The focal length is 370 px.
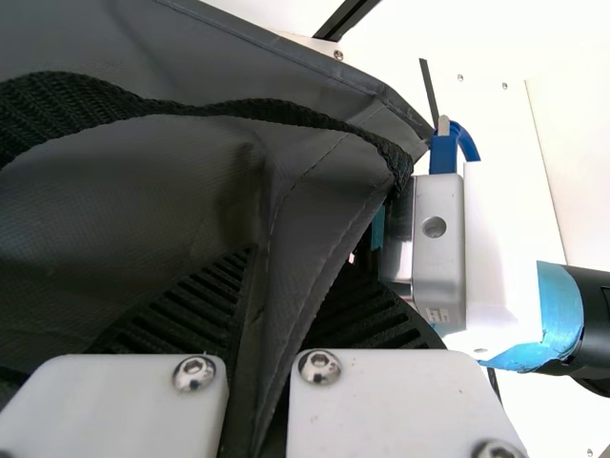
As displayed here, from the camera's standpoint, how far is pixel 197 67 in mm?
281

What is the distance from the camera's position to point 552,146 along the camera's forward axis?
69.5 centimetres

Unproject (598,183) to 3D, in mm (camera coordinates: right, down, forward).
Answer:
(509, -68, 639)

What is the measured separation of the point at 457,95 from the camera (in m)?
0.598

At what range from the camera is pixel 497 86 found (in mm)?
669

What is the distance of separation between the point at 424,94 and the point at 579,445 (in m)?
0.637

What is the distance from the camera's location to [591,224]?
0.654 meters

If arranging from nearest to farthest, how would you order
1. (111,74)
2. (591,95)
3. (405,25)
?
(111,74)
(405,25)
(591,95)

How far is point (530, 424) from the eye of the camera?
561 millimetres

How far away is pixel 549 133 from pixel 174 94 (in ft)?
2.314

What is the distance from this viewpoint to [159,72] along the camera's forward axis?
27.6cm

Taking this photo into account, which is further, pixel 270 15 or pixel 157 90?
pixel 270 15

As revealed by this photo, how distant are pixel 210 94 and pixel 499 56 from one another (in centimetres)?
54.8

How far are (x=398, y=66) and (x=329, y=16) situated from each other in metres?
0.151

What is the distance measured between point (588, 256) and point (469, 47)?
431mm

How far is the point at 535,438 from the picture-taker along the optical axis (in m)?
0.560

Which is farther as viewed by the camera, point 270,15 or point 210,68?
point 270,15

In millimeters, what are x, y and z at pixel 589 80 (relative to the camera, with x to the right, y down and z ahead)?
(492, -246, 636)

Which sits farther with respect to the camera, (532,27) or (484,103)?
(484,103)

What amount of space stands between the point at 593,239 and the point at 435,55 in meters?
0.432

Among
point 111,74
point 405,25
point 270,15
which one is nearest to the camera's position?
point 111,74

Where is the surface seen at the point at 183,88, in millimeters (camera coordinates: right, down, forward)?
(-92, -102, 280)

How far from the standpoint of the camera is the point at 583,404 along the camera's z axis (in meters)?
0.652
